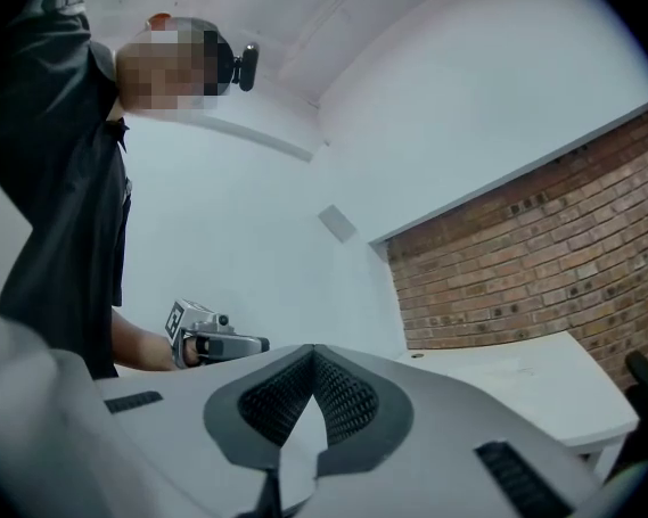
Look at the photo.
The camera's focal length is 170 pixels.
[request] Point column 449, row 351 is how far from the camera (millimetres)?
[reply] Close to 681 mm.
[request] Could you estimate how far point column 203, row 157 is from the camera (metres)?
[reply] It's 0.704 m away.
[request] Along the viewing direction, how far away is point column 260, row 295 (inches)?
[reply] 27.2 in, roughly.
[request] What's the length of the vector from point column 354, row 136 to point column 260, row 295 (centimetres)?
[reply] Looks like 123.4 cm.
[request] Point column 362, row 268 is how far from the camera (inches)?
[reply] Roughly 37.1 in.
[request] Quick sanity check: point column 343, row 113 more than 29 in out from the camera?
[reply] yes
